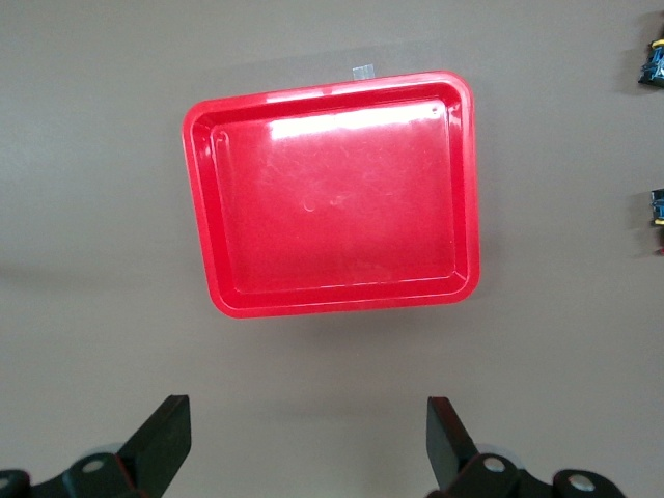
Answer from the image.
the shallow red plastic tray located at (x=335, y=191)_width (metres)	0.326
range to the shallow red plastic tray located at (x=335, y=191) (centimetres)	49.2
